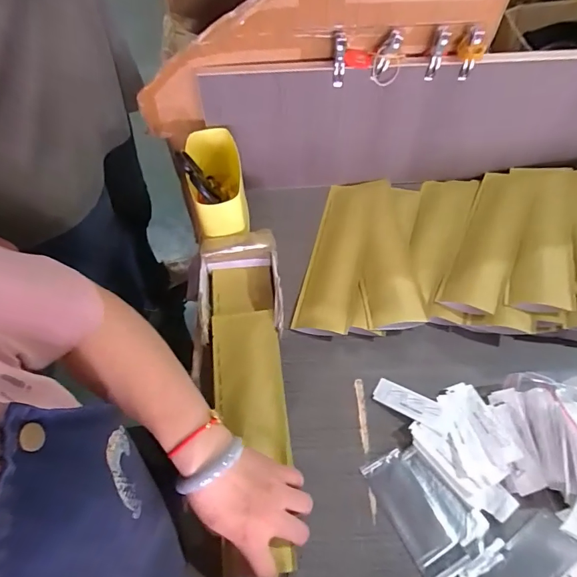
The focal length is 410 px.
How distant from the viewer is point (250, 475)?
1.199 feet

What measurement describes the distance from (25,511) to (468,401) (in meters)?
0.440

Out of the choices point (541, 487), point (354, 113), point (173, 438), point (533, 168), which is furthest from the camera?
point (533, 168)

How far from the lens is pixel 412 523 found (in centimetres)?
42.1

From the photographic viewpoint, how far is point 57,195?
0.512 meters

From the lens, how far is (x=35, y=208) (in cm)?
50.3

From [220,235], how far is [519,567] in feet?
1.616

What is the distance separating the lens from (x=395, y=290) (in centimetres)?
53.6

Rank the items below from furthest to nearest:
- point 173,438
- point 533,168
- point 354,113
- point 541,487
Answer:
point 533,168
point 354,113
point 541,487
point 173,438

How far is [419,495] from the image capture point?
0.433 metres

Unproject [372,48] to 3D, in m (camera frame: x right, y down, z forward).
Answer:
(0.109, -0.312, 0.530)

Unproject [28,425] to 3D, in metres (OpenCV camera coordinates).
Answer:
(-0.147, 0.077, 0.231)

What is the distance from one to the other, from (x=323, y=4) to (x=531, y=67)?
0.283 m

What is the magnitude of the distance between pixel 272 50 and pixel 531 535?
0.627 metres

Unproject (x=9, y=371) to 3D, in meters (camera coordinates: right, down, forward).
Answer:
(-0.166, 0.050, 0.243)

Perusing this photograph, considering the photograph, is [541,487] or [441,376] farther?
[441,376]

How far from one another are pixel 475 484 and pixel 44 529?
0.393 meters

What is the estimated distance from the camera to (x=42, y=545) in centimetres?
21.5

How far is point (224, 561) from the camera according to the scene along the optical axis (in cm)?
39.1

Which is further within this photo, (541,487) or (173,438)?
(541,487)

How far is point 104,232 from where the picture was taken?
64.4 cm

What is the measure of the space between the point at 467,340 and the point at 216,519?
37.0cm
